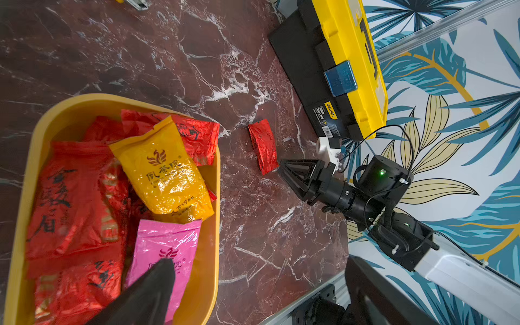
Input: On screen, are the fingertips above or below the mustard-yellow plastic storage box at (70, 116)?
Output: below
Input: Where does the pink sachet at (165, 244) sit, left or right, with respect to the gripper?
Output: left
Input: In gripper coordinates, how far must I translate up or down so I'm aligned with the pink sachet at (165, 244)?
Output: down 0.052m
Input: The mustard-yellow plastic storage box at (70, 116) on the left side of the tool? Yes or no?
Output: yes
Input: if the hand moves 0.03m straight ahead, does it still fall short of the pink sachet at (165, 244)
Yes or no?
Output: yes
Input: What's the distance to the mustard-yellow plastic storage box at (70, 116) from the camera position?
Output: 0.165m
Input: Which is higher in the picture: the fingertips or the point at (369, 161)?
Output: the point at (369, 161)
